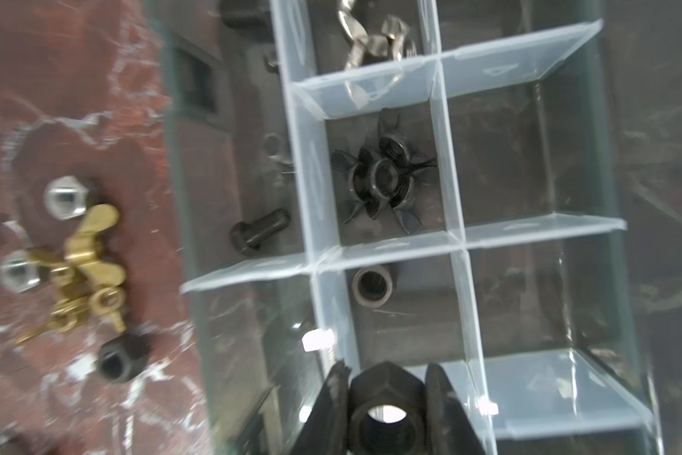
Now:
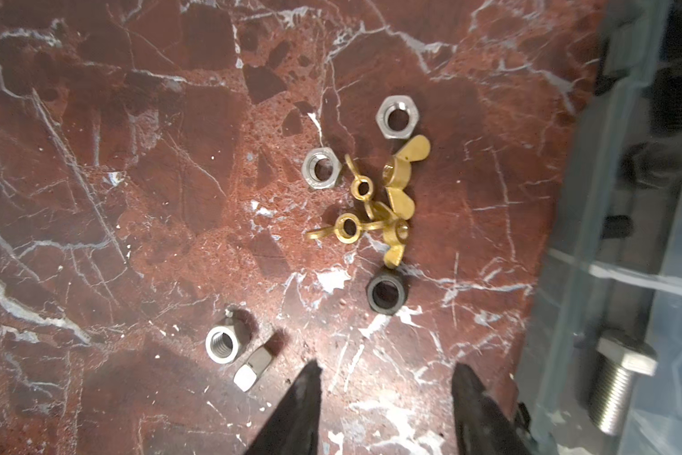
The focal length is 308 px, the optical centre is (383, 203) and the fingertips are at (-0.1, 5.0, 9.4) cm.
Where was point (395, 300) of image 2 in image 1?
[120, 368]
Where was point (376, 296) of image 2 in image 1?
[103, 371]
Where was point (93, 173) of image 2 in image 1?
out of view
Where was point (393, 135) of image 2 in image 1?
[68, 215]
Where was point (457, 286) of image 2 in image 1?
[189, 326]
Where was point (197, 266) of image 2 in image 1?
out of view
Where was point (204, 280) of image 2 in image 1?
out of view
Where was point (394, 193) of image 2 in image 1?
[91, 267]
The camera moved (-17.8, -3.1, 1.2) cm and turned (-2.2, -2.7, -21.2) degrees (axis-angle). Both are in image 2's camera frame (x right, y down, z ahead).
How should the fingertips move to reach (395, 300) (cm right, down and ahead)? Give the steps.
Same point in image 1: (120, 368)
Lens distortion: small
Corrected for the turn = (120, 368) rotated by (2.2, 2.7, 21.2) degrees = (110, 250)
Shift in x = 110 - 395 = -285 px
Pixels from centre = 110 - 383 = -273 px
Depth = (focal length * move right - pixels from centre * move ahead) / shift = (308 * (-17.8) - (-273) * 1.2) / (-285) = (-5482.4 - (-327.6)) / (-285) = -5154.8 / (-285) = 18.1 cm
Right of the camera ≈ 0.7 cm
Down from the camera ≈ 5.3 cm
From the fingertips = (right, down, depth) - fingertips = (0.7, 5.3, 18.1) - (-0.1, 5.0, 9.4) = (0.8, 0.3, 8.7) cm
Between the fingers? no
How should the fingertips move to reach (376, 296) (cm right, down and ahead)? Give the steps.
Same point in image 1: (103, 371)
Lens distortion: small
Corrected for the turn = (103, 371) rotated by (2.2, 2.7, 21.2) degrees = (95, 247)
Shift in x = 95 - 376 = -281 px
Pixels from centre = 95 - 383 = -288 px
Depth = (focal length * move right - pixels from centre * move ahead) / shift = (308 * (-17.8) - (-288) * 1.2) / (-281) = (-5482.4 - (-345.6)) / (-281) = -5136.8 / (-281) = 18.3 cm
Right of the camera ≈ -0.4 cm
Down from the camera ≈ 5.2 cm
From the fingertips = (right, down, depth) - fingertips = (-0.4, 5.2, 18.3) - (-0.1, 5.0, 9.4) = (-0.3, 0.2, 8.9) cm
Between the fingers? no
